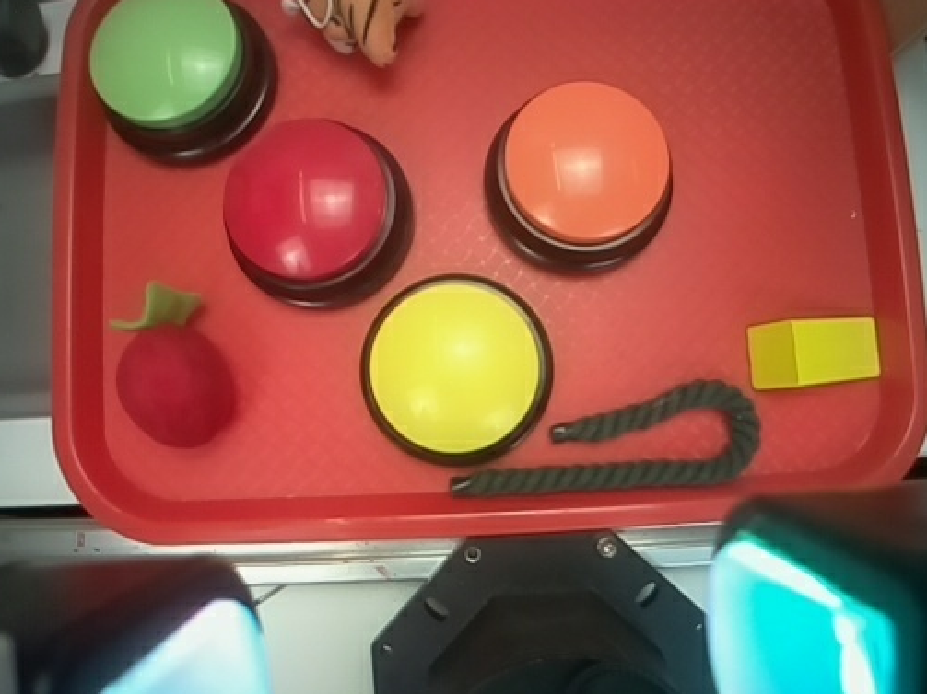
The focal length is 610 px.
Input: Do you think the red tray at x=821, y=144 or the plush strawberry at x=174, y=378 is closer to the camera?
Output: The plush strawberry is closer.
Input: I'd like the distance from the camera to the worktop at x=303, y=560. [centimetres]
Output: It's about 29.0 centimetres away.
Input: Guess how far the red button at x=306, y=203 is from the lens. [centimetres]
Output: Its depth is about 26.0 centimetres.
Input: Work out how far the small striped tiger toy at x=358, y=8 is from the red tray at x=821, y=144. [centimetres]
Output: About 23.7 centimetres.
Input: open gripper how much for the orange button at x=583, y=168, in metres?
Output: It measures about 0.076 metres.
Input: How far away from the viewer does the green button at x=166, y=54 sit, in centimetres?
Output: The green button at x=166, y=54 sits about 26.4 centimetres away.
